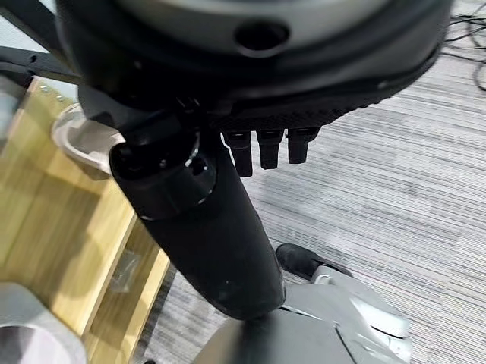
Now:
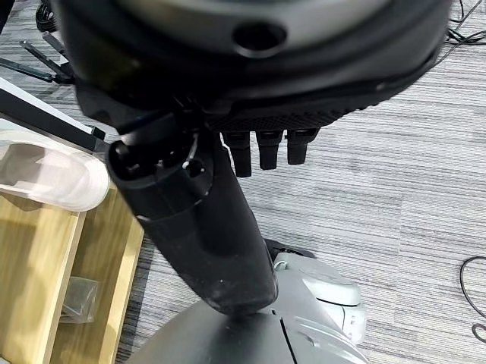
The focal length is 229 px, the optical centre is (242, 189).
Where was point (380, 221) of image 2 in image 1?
[431, 253]
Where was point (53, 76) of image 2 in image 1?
hidden
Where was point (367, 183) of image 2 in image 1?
[423, 211]
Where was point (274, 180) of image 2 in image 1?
[322, 190]
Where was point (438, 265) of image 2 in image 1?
[485, 312]
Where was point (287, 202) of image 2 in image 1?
[332, 214]
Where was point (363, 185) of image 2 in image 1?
[419, 212]
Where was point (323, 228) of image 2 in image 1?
[367, 249]
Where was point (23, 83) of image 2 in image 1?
hidden
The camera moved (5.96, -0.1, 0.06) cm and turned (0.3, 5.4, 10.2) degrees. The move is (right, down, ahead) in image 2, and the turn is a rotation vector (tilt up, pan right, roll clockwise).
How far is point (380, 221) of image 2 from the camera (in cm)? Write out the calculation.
Same point in image 1: (431, 253)
Lens distortion: small
Without the rotation = (431, 253) rotated by (-0.3, -5.4, -10.2) degrees = (405, 219)
Shift in x = 405 − 380 = 25 px
Pixels from centre = 405 − 242 = 163 px
Depth = (focal length × move right − pixels from centre × move ahead) ÷ shift = (229 × 5.96 − 163 × 0.06) ÷ 25 = (1364.84 − 9.78) ÷ 25 = 1355.06 ÷ 25 = 54.2 cm
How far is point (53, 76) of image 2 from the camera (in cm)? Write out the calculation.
Same point in image 1: hidden, so can't triangulate
Depth ≈ 72.9 cm
